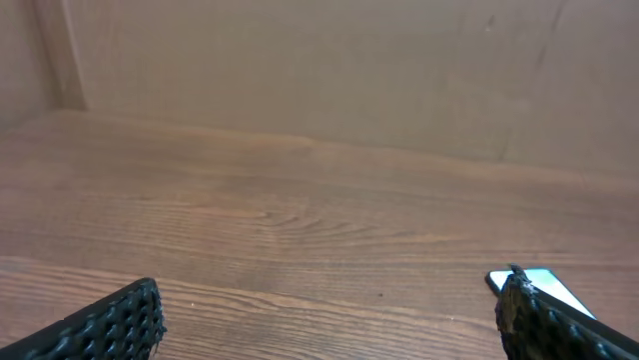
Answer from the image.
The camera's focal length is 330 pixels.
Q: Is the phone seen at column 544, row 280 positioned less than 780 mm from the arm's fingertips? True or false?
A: True.
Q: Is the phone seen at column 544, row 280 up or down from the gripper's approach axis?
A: Down.
